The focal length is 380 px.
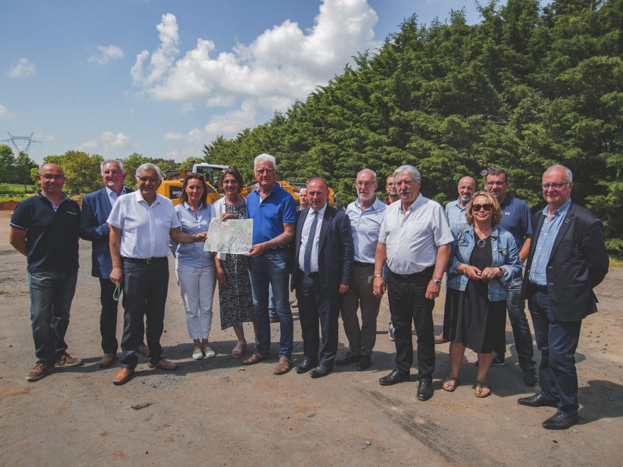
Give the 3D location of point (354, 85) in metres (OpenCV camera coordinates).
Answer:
(2.79, -9.51, 24.37)

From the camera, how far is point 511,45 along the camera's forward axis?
15.6 metres

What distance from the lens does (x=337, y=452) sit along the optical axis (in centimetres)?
293

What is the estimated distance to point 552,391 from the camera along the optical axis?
3582mm

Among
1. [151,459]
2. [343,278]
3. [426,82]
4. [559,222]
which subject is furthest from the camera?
[426,82]

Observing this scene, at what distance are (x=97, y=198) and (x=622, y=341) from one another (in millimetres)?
7163

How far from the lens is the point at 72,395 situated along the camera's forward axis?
3872 millimetres

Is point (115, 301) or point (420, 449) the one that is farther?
point (115, 301)

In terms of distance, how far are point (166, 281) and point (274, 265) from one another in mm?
1275

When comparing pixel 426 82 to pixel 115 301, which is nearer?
pixel 115 301

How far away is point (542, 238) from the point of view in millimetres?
3655

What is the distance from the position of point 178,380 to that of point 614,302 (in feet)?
25.1

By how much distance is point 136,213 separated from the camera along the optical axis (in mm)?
4243

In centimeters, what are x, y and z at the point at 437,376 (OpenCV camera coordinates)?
(143, 163, 430)

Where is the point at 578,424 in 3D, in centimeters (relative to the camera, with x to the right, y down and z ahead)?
(233, 167, 326)

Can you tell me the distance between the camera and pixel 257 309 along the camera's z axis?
469 cm

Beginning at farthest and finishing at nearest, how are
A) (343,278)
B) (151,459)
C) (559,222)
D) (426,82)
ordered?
1. (426,82)
2. (343,278)
3. (559,222)
4. (151,459)

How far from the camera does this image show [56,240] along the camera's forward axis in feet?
14.4

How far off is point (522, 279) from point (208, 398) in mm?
3492

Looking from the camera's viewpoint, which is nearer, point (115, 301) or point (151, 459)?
point (151, 459)

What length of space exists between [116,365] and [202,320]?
109cm

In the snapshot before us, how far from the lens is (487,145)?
14692mm

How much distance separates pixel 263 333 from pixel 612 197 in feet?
34.8
